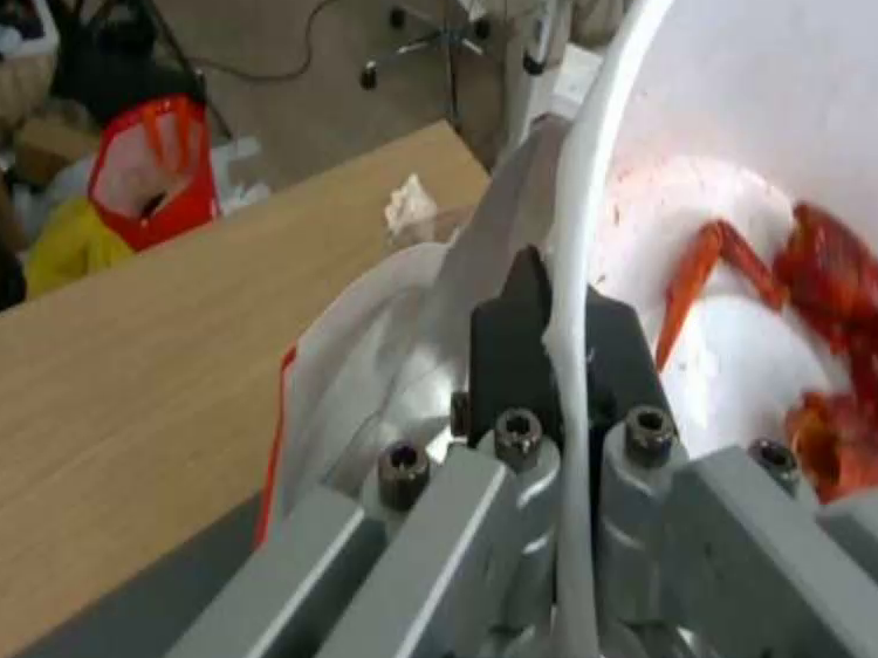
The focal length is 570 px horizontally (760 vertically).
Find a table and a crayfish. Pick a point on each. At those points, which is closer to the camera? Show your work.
Table: pixel (165, 336), depth ≈ 57.0 cm
Crayfish: pixel (857, 336), depth ≈ 20.8 cm
Depths: 20.8 < 57.0
Closer to the camera: crayfish
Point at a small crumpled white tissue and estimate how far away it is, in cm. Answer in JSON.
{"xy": [405, 201], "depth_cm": 71.3}
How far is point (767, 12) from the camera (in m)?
0.185
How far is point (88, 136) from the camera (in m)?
1.533
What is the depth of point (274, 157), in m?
1.905
